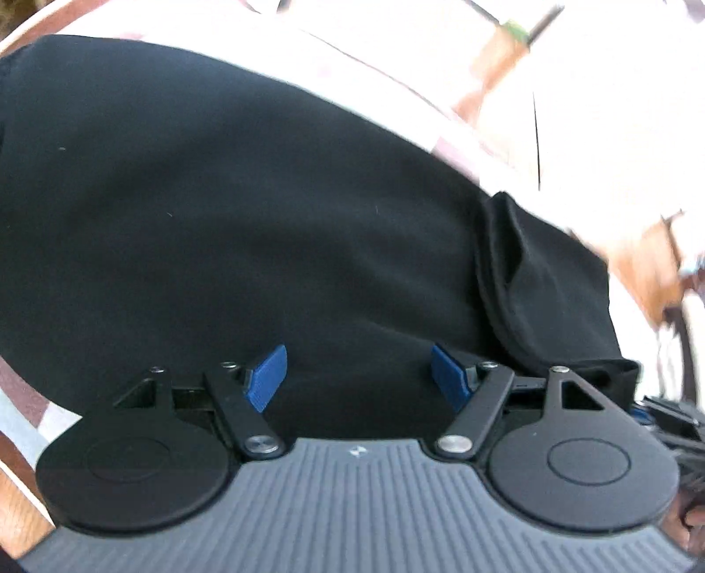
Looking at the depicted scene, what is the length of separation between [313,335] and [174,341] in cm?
7.3

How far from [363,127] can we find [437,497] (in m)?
0.265

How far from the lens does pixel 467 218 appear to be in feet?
0.833

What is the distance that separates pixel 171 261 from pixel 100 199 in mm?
66

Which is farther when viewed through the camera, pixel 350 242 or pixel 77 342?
pixel 350 242

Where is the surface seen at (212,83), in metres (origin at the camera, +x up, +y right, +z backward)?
(0.168, -0.116, -0.206)

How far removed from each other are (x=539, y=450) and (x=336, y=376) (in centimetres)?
11.9

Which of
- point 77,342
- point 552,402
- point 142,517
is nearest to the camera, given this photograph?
point 142,517

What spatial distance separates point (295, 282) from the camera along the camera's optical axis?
0.183m

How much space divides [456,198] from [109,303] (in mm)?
255

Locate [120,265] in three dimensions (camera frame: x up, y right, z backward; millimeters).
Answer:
(15, -129, -147)

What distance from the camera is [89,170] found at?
0.148 meters

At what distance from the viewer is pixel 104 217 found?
149 millimetres

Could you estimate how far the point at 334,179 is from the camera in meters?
0.222

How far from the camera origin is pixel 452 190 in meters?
0.254

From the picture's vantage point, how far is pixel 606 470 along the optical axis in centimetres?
4.6

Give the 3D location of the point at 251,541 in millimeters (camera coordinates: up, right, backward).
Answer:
(-39, -16, -39)

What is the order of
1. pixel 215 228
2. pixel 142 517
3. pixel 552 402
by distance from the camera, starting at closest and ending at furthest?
1. pixel 142 517
2. pixel 552 402
3. pixel 215 228

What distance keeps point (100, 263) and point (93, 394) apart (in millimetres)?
71

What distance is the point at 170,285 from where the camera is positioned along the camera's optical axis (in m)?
0.157

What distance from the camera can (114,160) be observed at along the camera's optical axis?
15.6 centimetres

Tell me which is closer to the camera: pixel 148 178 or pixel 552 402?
pixel 552 402

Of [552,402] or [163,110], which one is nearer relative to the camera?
[552,402]
